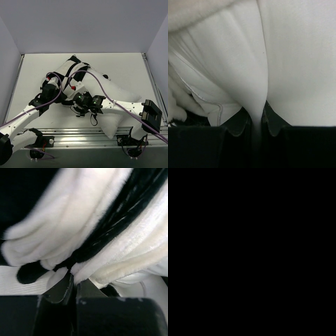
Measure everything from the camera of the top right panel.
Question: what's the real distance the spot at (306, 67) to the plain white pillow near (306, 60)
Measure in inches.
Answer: Around 0.3 in, point to point.

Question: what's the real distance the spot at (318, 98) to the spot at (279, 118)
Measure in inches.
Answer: Around 3.8 in, point to point.

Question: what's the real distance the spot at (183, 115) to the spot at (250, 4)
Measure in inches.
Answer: Around 4.7 in, point to point.

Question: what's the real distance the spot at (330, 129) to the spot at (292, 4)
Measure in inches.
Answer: Around 5.8 in, point to point.

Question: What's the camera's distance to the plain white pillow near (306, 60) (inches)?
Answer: Somewhere near 6.4 in.

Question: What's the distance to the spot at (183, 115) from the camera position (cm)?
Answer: It's 13.8 cm away.

